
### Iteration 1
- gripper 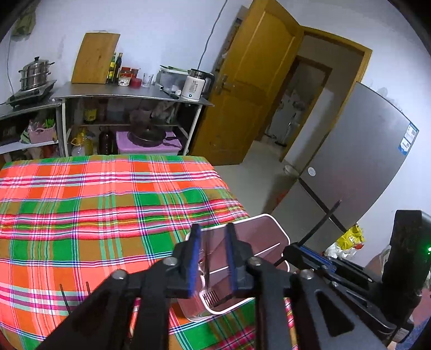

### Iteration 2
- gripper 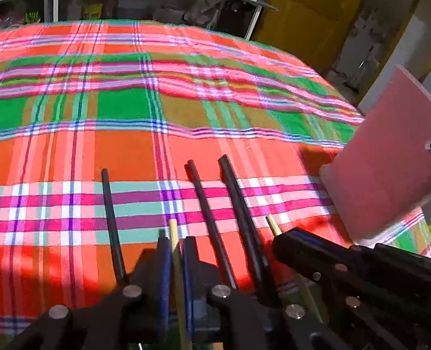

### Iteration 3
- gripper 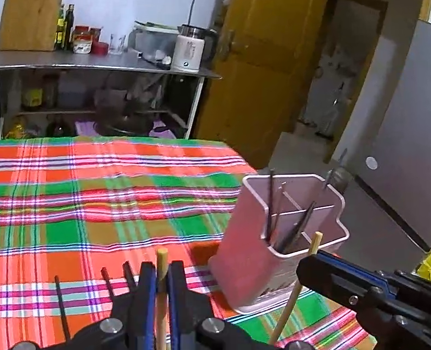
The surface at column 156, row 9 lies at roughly 1.5m from the camera.
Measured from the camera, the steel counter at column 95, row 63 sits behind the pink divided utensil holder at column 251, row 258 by 0.8m.
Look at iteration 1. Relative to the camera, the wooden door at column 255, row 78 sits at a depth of 1.4m.
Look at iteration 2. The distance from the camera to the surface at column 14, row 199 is 0.1m.
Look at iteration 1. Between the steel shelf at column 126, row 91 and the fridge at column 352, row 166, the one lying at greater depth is the steel shelf.
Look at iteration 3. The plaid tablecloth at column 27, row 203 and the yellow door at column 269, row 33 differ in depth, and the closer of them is the plaid tablecloth.
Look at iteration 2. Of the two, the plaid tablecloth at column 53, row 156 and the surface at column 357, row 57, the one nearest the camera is the plaid tablecloth at column 53, row 156.
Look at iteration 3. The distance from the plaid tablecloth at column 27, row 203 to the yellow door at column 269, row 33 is 1.7m.
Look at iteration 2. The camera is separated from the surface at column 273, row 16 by 1.2m.
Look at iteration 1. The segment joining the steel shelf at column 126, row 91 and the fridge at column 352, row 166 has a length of 1.5m.
